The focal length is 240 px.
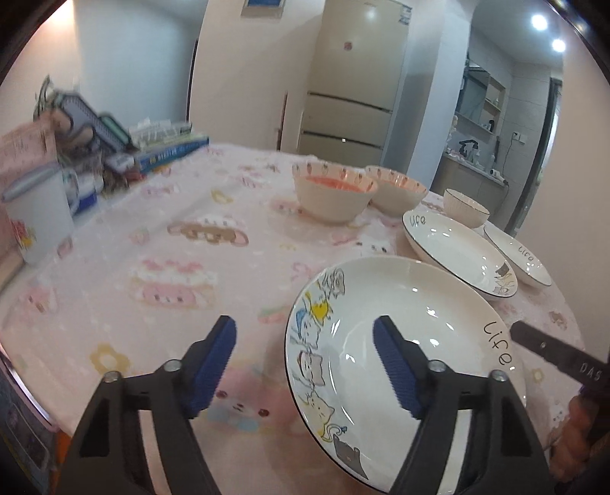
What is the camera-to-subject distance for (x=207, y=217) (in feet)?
0.898

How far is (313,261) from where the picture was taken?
0.239 m

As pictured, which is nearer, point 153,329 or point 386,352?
point 386,352

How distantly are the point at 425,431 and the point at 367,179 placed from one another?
33.5 cm

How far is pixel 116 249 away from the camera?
0.194m

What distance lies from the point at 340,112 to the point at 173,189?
1.180 metres

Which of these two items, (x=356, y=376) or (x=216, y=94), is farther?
(x=216, y=94)

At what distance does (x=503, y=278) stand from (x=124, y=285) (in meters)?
0.467

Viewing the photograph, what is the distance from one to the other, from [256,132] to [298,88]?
1.641 feet

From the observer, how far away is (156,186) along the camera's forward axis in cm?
32.7

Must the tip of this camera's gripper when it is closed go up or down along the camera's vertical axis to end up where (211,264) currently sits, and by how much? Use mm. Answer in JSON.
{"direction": "up", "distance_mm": 28}

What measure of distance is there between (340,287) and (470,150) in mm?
2304

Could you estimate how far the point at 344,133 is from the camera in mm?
1233

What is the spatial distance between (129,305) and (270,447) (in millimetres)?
150

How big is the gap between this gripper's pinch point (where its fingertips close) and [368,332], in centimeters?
6.8

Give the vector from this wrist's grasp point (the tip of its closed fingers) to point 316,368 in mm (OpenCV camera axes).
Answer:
(7, 33, 1)

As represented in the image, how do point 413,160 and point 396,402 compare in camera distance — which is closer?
point 396,402

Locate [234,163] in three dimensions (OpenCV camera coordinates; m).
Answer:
(-0.153, -0.204, 0.468)

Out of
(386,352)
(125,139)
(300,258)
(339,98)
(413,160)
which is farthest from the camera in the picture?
(413,160)

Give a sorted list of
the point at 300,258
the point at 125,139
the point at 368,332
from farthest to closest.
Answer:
the point at 125,139
the point at 300,258
the point at 368,332

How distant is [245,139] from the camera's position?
1.638 m

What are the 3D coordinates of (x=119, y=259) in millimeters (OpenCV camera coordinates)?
(-188, 3, 185)

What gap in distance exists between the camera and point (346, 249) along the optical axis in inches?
10.29

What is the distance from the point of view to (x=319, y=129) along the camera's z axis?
1.218m

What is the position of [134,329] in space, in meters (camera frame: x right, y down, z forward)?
(-0.127, 0.054, 0.135)

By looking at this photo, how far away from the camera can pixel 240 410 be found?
0.112 m

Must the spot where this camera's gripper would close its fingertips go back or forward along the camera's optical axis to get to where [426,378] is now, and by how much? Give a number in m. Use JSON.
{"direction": "back", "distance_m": 0.066}
